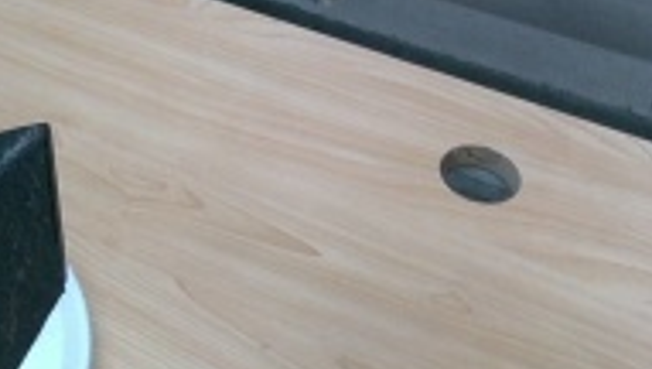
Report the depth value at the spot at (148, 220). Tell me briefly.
That's 16.1 inches.
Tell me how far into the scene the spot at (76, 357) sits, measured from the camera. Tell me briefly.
Looks like 13.4 inches.
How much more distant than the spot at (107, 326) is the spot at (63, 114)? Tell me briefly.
Roughly 3.9 inches.
